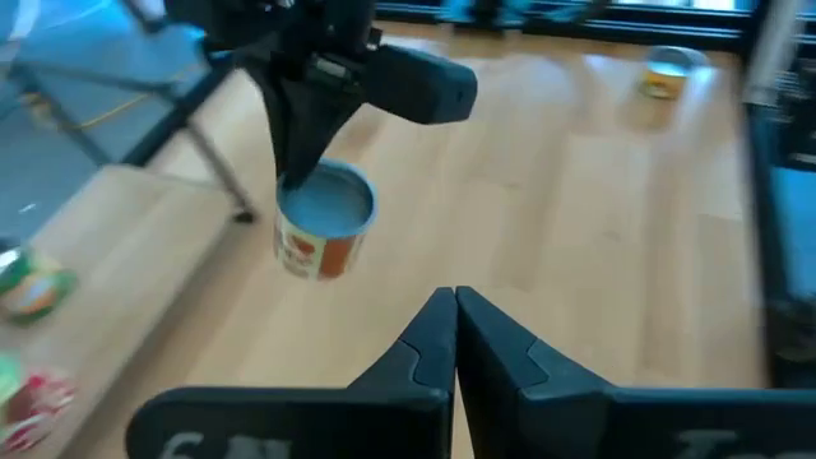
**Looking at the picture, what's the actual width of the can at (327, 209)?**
Approximately 2.3 inches.

